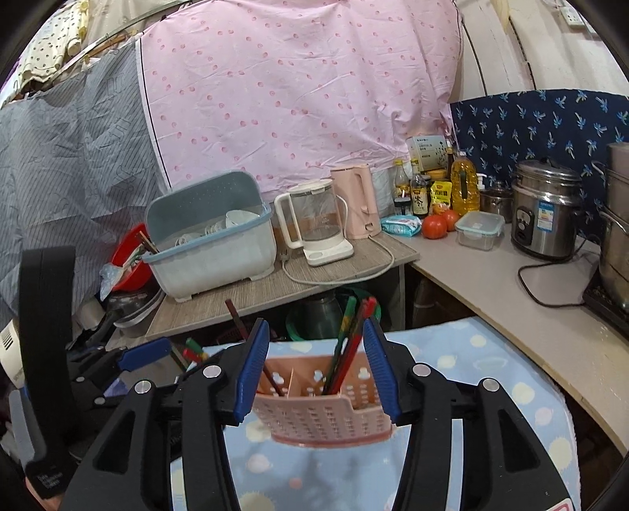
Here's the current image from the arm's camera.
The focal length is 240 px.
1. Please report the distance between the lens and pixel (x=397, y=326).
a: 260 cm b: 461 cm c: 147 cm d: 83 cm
d
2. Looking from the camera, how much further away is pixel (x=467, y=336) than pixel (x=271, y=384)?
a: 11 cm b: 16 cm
a
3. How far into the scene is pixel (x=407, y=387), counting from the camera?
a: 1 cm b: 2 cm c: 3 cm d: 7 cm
d
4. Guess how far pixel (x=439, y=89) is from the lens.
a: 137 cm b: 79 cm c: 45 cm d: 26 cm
b
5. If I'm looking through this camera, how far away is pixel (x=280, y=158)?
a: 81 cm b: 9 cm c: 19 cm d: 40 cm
a
